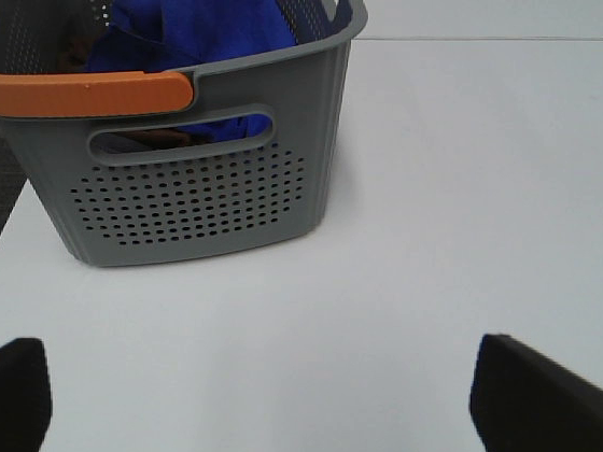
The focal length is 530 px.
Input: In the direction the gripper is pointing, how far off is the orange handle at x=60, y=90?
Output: 21.4cm
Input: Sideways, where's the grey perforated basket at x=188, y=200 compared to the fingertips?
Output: left: 5.1cm
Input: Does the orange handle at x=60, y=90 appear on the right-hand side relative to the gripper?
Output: no
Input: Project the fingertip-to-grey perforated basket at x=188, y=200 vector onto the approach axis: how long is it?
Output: 28.1cm
